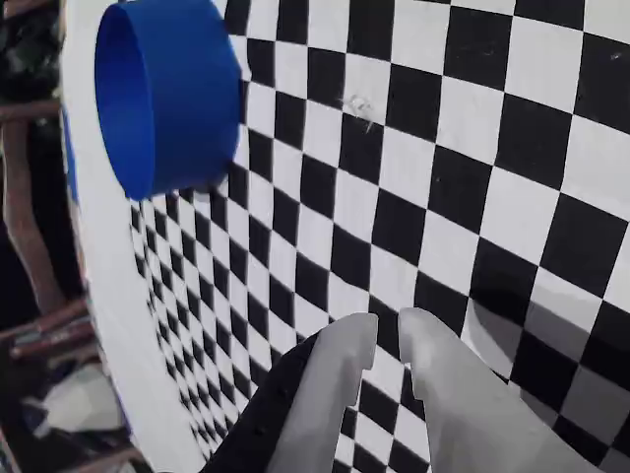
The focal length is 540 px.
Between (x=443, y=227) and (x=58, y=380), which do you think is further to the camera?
(x=58, y=380)

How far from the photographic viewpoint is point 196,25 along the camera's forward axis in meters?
0.206

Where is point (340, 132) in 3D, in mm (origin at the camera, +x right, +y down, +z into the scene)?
(-5, -33, 178)

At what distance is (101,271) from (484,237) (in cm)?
49.7

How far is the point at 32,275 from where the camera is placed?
2.364ft

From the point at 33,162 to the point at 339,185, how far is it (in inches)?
32.60

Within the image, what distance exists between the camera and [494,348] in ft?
0.496

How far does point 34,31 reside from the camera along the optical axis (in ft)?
2.613

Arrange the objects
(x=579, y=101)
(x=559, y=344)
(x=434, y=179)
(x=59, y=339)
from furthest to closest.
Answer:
(x=59, y=339)
(x=434, y=179)
(x=559, y=344)
(x=579, y=101)

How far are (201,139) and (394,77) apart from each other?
0.326 ft

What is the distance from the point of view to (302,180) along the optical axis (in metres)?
0.202

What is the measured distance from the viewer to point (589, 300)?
4.86 inches

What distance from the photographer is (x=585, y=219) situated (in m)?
0.119

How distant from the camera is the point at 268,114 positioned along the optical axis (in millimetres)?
209

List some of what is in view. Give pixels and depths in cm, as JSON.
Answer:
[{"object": "box", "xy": [167, 94], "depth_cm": 19.6}]

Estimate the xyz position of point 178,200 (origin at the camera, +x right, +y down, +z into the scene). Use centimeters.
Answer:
(-10.3, -1.9, 30.3)

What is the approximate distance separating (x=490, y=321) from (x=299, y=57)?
4.39 inches

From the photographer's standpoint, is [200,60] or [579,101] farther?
[200,60]
